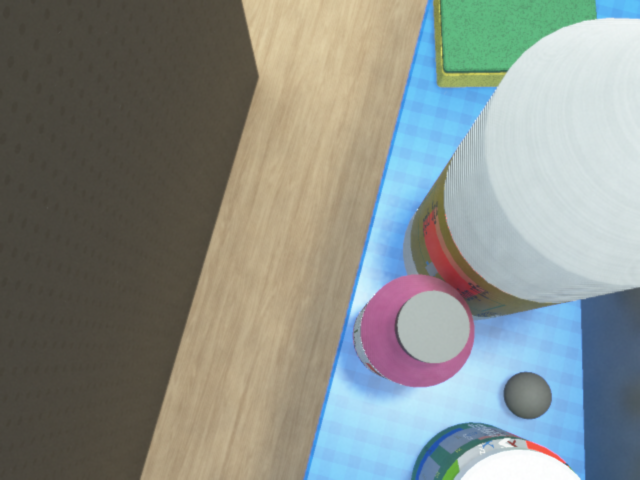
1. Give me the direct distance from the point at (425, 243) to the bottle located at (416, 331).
7.8 cm
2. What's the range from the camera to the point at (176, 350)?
127.8 cm
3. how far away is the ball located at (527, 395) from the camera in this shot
41.2 cm
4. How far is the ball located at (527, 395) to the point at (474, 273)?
14.7 cm
